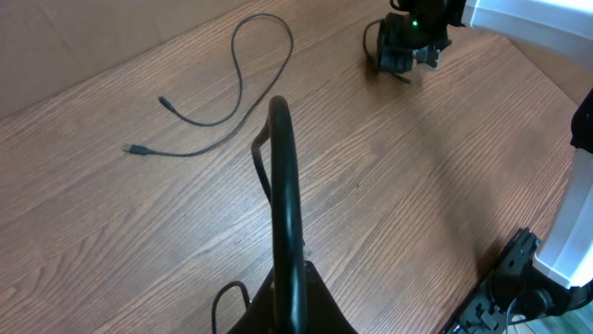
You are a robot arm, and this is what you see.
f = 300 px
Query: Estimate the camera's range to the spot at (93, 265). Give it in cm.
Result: 45.6cm.
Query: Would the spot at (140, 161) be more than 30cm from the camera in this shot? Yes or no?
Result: Yes.
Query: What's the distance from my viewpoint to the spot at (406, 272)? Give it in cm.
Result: 53.9cm.
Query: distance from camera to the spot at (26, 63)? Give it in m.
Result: 0.461m.
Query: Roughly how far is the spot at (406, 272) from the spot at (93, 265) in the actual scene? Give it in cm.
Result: 51.6cm.
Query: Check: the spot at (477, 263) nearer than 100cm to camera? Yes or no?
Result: Yes.
